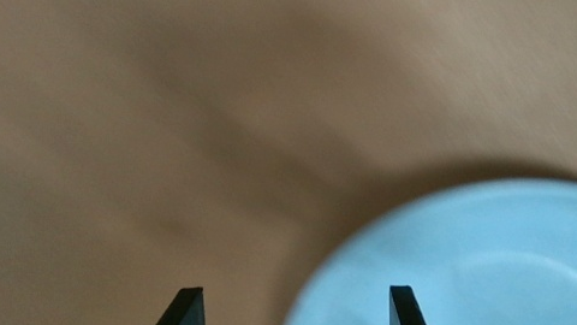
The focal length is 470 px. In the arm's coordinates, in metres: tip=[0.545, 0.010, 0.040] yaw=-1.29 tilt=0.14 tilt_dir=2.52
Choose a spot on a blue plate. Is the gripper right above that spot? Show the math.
Blue plate: at (570, 272)
Where the gripper would land: (312, 249)
Error right in the image ≈ 0.111 m
Error up in the image ≈ -0.006 m
Image right, in the arm's axes = (cos(yaw), sin(yaw)) = (cos(-1.29), sin(-1.29)) = (0.277, -0.961)
Image up, in the arm's axes = (-sin(yaw), cos(yaw)) = (0.961, 0.277)
Move = error right · image right + error up · image up = 0.111 · (0.277, -0.961) + (-0.006) · (0.961, 0.277) = (0.025, -0.108) m
Goal = tip + move = (0.545, 0.010) + (0.025, -0.108) = (0.570, -0.098) m
Distance to move = √(0.025² + (-0.108)²) = 0.111 m
Lined up (within 0.02 m)? 0.111 ≥ 0.02, so no
